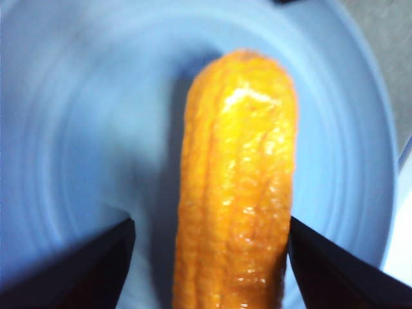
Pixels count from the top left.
the corn @ (235, 193) camera distance = 10 cm
vertical error from the gripper axis to the corn @ (235, 193), wrist view = Up: 2 cm
